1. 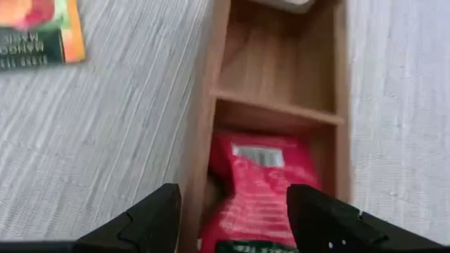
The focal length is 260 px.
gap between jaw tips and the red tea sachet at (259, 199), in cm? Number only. 2.3
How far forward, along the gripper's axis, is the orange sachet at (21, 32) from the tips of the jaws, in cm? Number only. 7.0
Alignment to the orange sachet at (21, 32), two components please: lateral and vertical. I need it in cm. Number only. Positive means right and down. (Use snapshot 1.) (-12.4, -6.5)
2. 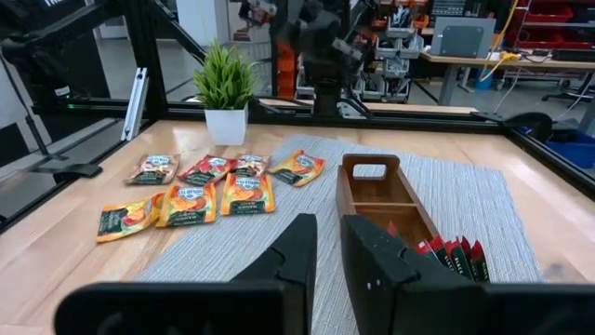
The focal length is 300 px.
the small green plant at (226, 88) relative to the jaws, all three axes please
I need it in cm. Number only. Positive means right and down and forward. (-13.1, -0.6, 40.4)
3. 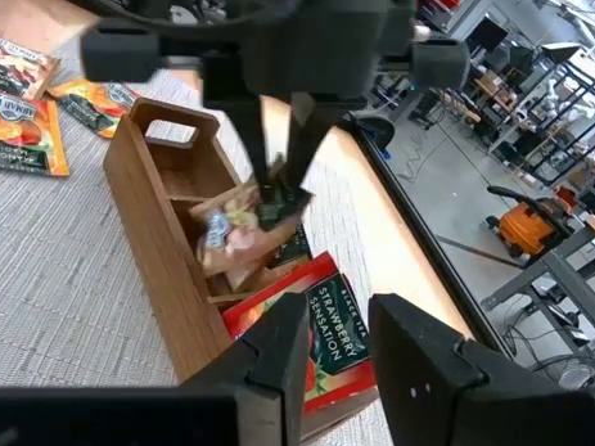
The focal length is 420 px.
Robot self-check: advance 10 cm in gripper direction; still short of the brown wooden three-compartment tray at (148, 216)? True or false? true
